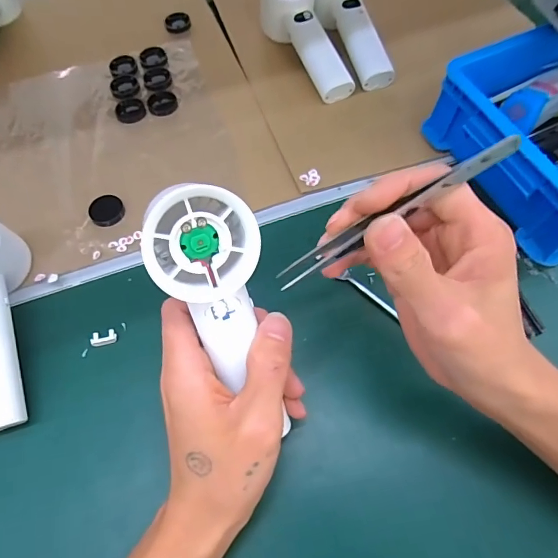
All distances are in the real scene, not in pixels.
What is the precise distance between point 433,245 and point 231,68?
330 mm

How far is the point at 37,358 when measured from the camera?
0.997ft

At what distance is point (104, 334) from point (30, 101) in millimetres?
284

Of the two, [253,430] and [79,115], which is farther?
[79,115]

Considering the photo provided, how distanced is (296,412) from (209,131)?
0.917ft

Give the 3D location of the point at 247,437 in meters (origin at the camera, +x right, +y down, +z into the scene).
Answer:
(-0.016, 0.079, 0.215)

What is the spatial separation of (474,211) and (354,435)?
0.570 ft

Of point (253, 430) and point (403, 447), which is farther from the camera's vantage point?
point (403, 447)

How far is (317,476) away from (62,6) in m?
0.574

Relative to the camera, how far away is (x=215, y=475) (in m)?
0.218

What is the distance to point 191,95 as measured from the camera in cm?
43.3

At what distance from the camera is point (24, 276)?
0.333m

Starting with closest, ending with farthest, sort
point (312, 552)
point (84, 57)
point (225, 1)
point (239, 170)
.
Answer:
point (312, 552) < point (239, 170) < point (84, 57) < point (225, 1)

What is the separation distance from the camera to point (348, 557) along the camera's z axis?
0.890ft

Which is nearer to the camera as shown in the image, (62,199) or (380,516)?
(380,516)

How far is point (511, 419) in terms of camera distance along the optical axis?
0.232 meters

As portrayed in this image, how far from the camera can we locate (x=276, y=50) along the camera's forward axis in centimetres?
46.6

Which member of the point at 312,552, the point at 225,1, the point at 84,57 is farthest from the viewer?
the point at 225,1

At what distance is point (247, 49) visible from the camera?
466mm

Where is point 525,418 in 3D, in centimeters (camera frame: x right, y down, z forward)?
(12.6, 7.1, 22.9)

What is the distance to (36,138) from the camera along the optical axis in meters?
0.406

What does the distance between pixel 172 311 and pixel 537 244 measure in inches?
11.30

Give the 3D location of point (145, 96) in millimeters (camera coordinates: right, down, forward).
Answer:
(-137, -187, 427)
